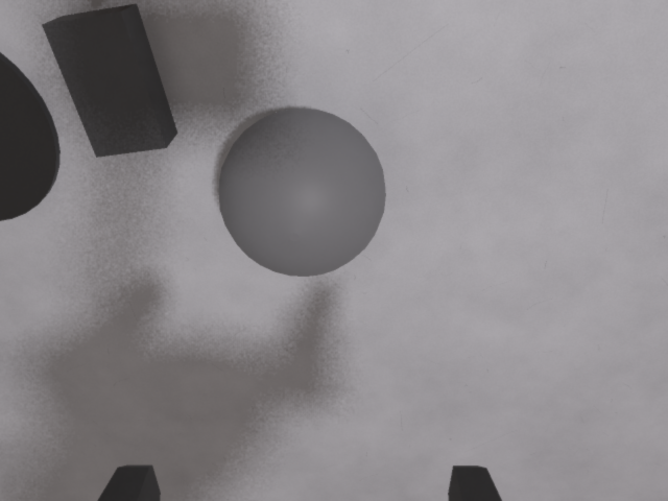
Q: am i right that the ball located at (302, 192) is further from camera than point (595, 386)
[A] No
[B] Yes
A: [A]
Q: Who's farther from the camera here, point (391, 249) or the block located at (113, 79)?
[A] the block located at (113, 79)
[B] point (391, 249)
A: [B]
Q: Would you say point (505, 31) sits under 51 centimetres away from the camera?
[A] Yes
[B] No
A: [A]
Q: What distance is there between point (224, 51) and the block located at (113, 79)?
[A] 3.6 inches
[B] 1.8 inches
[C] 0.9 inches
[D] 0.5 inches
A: [B]
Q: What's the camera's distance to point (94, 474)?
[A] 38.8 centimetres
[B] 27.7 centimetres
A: [A]
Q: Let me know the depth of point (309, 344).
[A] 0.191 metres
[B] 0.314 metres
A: [B]
